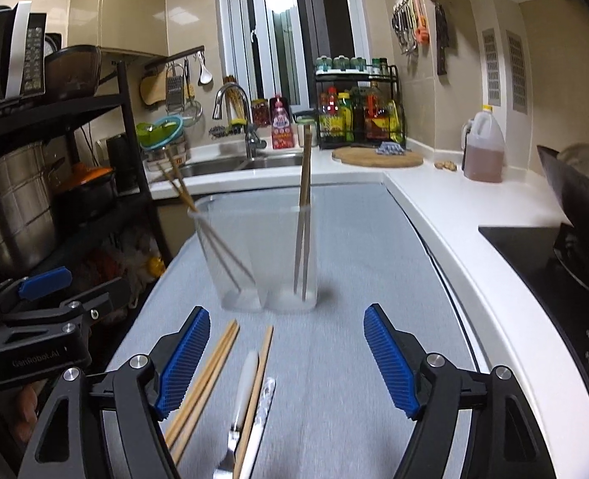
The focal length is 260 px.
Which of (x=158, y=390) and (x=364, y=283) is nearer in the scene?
(x=158, y=390)

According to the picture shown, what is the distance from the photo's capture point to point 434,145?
0.778 m

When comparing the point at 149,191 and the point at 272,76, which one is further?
the point at 272,76

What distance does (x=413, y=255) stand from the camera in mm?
423

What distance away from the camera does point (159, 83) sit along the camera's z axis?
110.2 centimetres

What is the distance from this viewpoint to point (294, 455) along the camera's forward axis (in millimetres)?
172

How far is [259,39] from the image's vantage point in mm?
1092

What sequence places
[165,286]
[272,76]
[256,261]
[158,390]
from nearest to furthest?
[158,390], [256,261], [165,286], [272,76]

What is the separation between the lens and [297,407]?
220 mm

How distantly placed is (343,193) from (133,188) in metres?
0.815

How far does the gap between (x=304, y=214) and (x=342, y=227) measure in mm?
276

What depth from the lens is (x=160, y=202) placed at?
2.801ft

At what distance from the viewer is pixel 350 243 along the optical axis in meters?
0.483

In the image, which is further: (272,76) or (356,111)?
(272,76)

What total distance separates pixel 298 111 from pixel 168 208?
85.8cm

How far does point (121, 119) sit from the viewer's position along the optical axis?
101.4 centimetres

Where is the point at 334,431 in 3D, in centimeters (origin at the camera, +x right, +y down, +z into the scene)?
(4.0, 18.1, 19.1)

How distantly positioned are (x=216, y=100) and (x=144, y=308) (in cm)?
87.4

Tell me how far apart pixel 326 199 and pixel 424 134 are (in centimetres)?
54.7

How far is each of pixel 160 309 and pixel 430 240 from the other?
471 millimetres

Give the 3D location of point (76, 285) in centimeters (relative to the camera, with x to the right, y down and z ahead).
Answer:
(-65.9, 13.4, 56.1)

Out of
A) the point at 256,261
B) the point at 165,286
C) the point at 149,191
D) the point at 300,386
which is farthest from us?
the point at 149,191

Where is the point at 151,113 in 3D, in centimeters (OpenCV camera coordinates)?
(-82.7, -74.8, 120.6)
